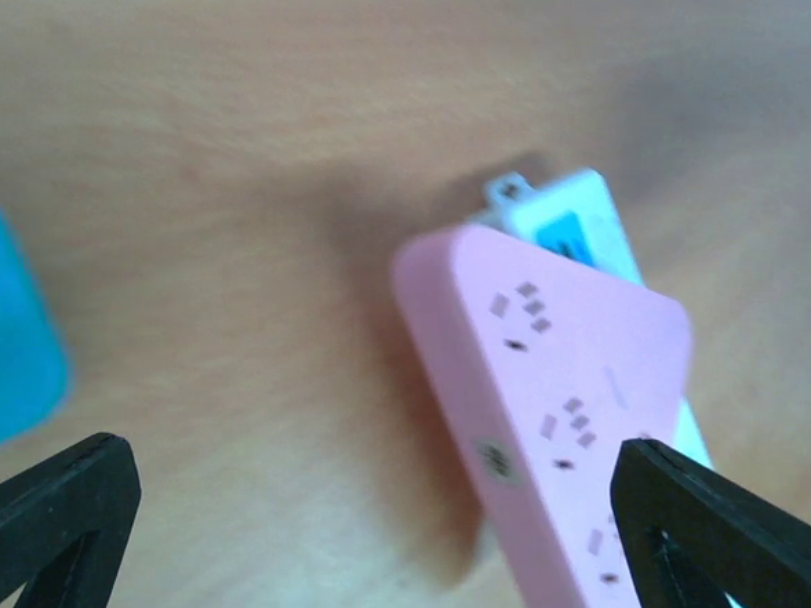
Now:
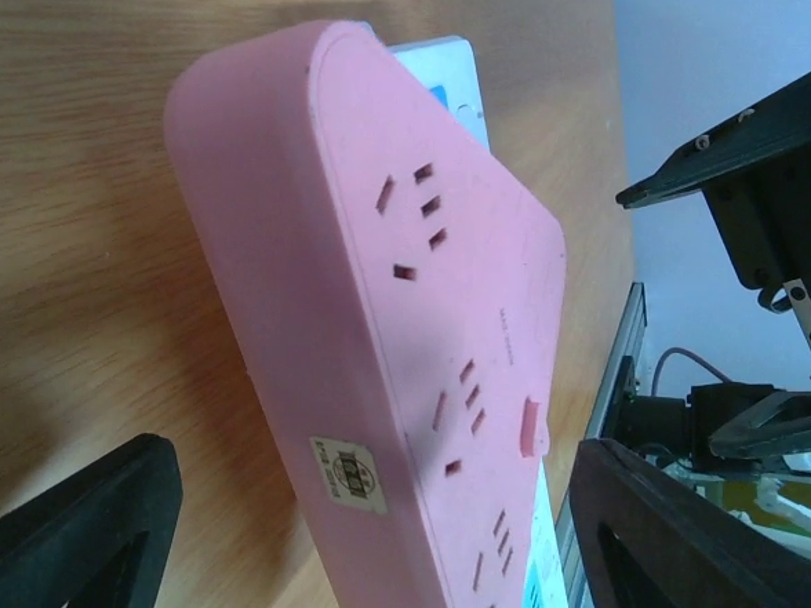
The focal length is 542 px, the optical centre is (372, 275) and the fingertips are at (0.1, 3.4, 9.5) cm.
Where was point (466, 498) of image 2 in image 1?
[579, 488]
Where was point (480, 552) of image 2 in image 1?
[596, 529]
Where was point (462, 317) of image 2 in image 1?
[566, 371]
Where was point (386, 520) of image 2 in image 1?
[518, 489]
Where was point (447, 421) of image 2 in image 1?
[555, 434]
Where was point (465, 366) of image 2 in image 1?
[568, 400]
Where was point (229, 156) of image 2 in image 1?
[420, 294]
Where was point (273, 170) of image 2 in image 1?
[438, 300]
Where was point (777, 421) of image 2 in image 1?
out of view
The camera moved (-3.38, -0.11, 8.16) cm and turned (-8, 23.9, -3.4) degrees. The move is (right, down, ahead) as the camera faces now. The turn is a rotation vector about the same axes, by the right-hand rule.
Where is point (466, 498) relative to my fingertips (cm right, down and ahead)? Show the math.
Same point in image 1: (579, 488)
Lens distortion: small
Corrected for the turn = (579, 488) rotated by (8, -23.9, 3.4) degrees = (331, 398)
Disparity in x = 331 - 466 = -135 px
Pixels from centre = 331 - 372 = -41 px
Depth = (focal length · move right - pixels from centre · move ahead) / disparity = (542 · (-3.38) - (-41) · 8.16) / (-135) = (-1831.96 - (-334.56)) / (-135) = -1497.4 / (-135) = 11.1 cm
Right of the camera = (x - centre x) · depth / focal length = (466 - 372) · 11.1 / 542 = 1.9 cm
Down from the camera = (y - centre y) · depth / focal length = (498 - 275) · 11.1 / 542 = 4.6 cm
From the fingertips = (right, down, depth) - fingertips = (1.9, 4.6, 11.1) - (0.1, 3.4, 9.5) = (1.8, 1.2, 1.6) cm
Between the fingers? maybe
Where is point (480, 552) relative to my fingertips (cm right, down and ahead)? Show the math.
Same point in image 1: (596, 529)
Lens distortion: small
Corrected for the turn = (596, 529) rotated by (8, -23.9, 3.4) degrees = (342, 432)
Disparity in x = 342 - 480 = -138 px
Pixels from centre = 342 - 372 = -30 px
Depth = (focal length · move right - pixels from centre · move ahead) / disparity = (542 · (-3.38) - (-30) · 8.16) / (-138) = (-1831.96 - (-244.8)) / (-138) = -1587.16 / (-138) = 11.5 cm
Right of the camera = (x - centre x) · depth / focal length = (480 - 372) · 11.5 / 542 = 2.3 cm
Down from the camera = (y - centre y) · depth / focal length = (552 - 275) · 11.5 / 542 = 5.9 cm
From the fingertips = (right, down, depth) - fingertips = (2.3, 5.9, 11.5) - (0.1, 3.4, 9.5) = (2.2, 2.5, 2.0) cm
Between the fingers? no
